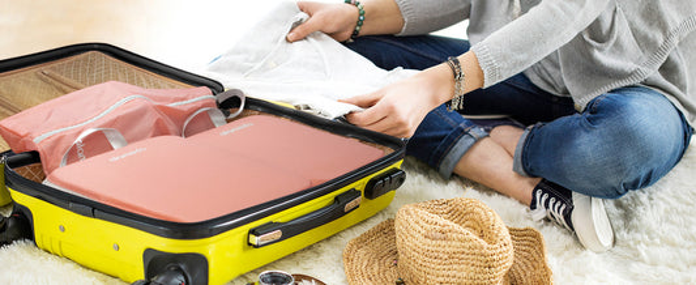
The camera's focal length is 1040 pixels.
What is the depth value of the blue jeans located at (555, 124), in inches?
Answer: about 69.7 inches
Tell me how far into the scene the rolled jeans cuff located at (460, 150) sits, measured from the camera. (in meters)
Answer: about 1.851 meters
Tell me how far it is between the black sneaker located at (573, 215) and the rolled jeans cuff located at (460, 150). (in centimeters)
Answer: about 25.1 centimeters
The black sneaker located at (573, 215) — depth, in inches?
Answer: about 66.7 inches
